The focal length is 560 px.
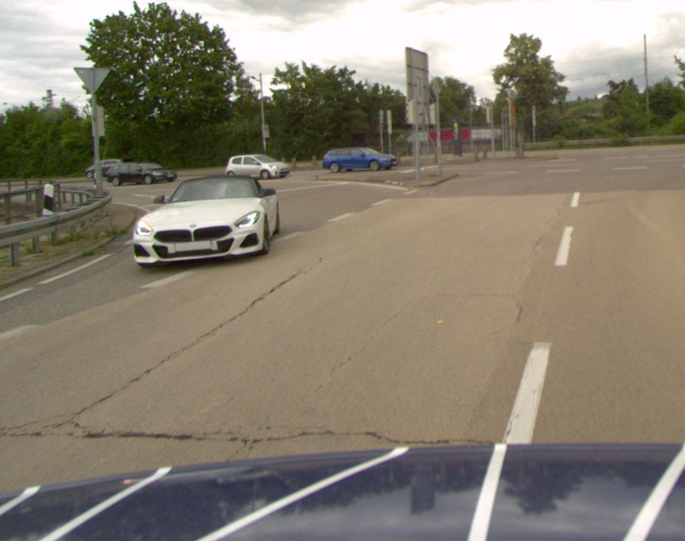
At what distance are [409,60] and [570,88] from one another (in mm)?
27602

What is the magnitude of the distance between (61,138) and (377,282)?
67.2 meters

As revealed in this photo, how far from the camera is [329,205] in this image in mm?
18134

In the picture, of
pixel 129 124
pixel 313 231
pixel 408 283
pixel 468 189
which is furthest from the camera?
pixel 129 124

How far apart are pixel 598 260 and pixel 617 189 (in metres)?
9.11

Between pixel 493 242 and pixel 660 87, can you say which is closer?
pixel 493 242

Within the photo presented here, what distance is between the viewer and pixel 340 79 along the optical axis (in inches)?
1991

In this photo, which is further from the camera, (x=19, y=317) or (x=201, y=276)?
(x=201, y=276)

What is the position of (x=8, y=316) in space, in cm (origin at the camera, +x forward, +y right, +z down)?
(831, -377, 43)

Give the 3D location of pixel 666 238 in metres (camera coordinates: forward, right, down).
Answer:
(8.16, 5.17, -0.39)

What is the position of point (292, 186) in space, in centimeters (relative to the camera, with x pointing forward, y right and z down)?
(2756, -207, -395)

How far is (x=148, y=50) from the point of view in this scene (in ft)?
184

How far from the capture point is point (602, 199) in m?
13.3

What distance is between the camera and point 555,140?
1673 inches

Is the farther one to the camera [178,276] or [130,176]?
[130,176]

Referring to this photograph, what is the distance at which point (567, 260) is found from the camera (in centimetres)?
756

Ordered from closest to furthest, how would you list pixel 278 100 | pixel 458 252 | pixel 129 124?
pixel 458 252 → pixel 278 100 → pixel 129 124

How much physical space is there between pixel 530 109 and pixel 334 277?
41467 millimetres

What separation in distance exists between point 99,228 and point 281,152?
40.0 metres

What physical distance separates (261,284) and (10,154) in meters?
71.0

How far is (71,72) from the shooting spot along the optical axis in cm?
1779

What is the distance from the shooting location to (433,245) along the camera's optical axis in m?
9.93

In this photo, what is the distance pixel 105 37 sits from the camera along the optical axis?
55841 millimetres
